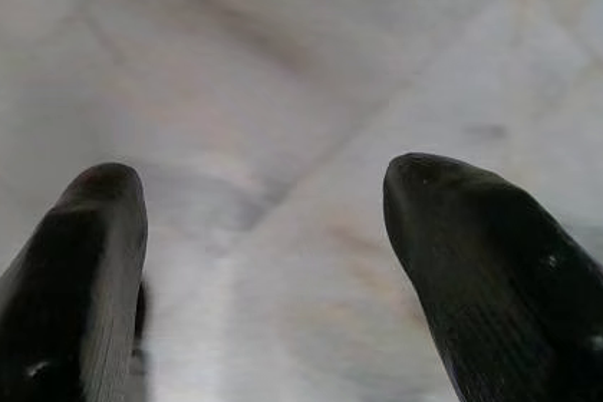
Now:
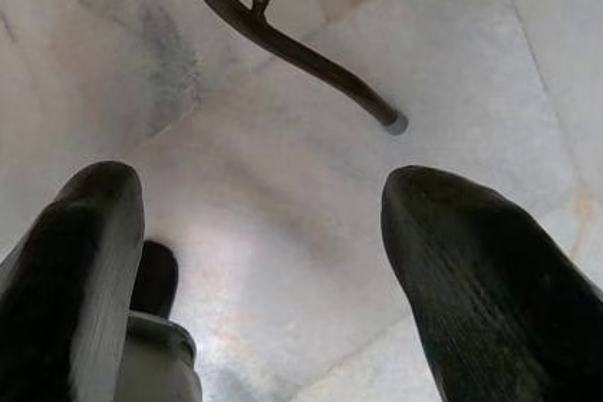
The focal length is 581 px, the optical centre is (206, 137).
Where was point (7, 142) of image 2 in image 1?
out of view
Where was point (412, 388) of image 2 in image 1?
hidden
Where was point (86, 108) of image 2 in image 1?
out of view
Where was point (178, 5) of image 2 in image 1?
out of view
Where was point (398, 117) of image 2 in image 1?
out of view
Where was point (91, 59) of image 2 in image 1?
out of view
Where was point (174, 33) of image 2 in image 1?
out of view
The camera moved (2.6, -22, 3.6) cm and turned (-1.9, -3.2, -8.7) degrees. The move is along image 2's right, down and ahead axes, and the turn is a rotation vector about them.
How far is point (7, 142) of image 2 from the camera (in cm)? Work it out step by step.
In image 1: out of view, so can't triangulate
Depth ≈ 63.6 cm
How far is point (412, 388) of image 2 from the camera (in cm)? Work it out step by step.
In image 1: hidden, so can't triangulate
Depth ≈ 63.8 cm
